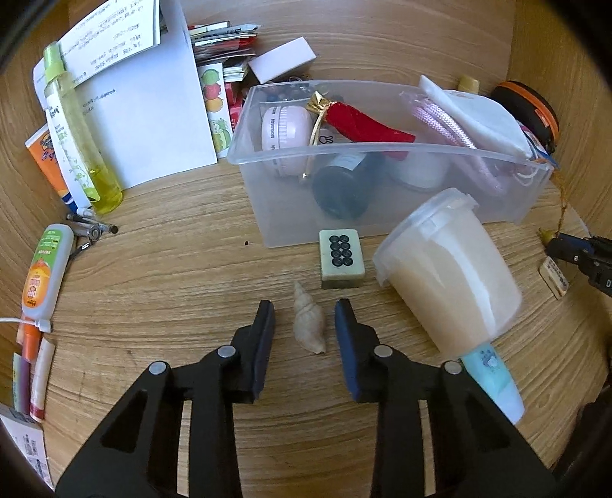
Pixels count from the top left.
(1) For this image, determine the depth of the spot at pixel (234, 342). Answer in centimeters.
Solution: In camera coordinates, the spot at pixel (234, 342) has a depth of 8.8 cm.
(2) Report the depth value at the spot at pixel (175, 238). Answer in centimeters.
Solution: From where the picture was taken, the spot at pixel (175, 238) is about 16.8 cm away.
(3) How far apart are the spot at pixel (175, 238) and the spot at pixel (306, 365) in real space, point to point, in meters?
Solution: The distance of the spot at pixel (175, 238) from the spot at pixel (306, 365) is about 0.137 m.
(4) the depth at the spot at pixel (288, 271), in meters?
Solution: In camera coordinates, the spot at pixel (288, 271) has a depth of 0.148 m.
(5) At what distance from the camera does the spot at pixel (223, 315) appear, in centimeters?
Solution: The camera sees the spot at pixel (223, 315) at a depth of 13.0 cm.
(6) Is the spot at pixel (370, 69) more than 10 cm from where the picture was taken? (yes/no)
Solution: Yes
